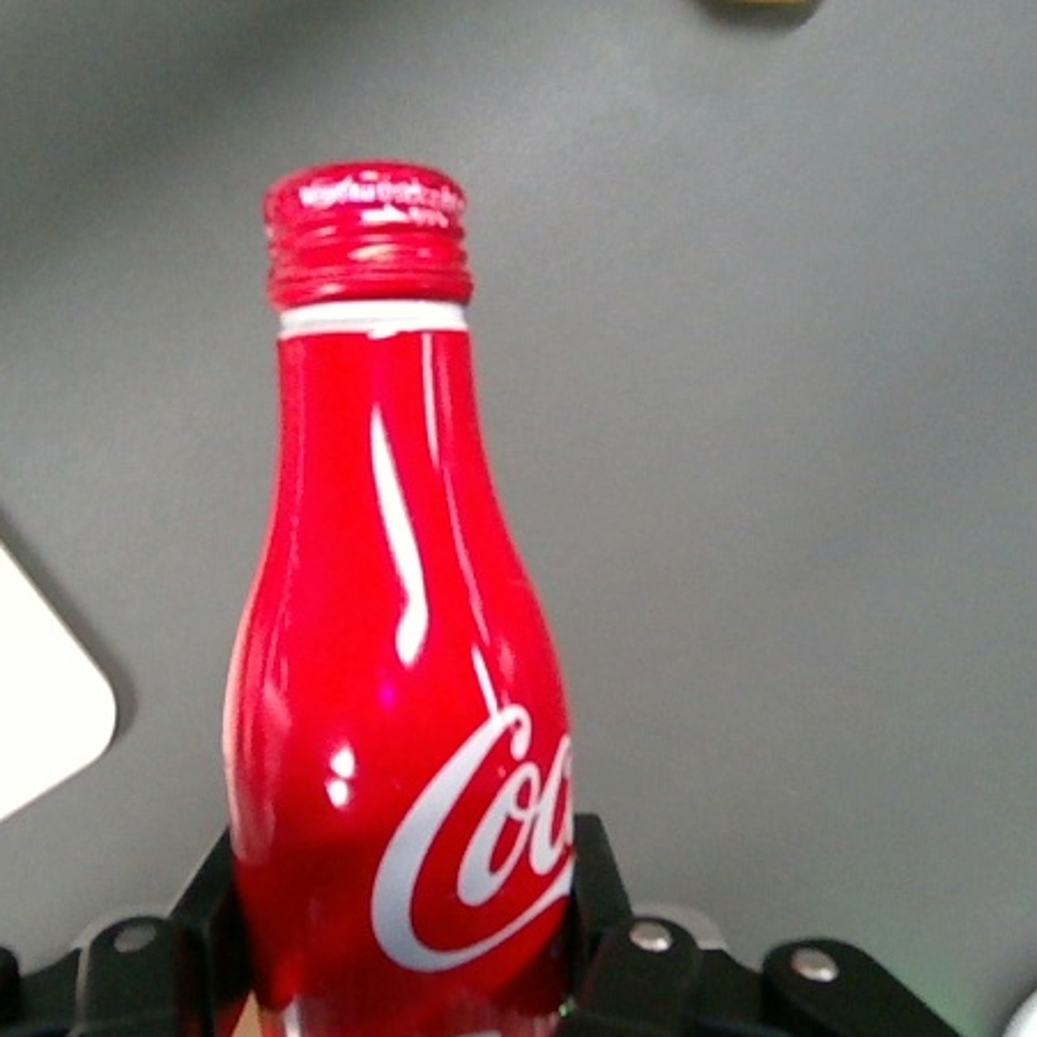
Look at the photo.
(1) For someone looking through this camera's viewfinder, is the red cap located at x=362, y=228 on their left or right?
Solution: Left.
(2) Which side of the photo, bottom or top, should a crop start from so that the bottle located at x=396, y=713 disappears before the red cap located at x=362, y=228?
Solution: Bottom.
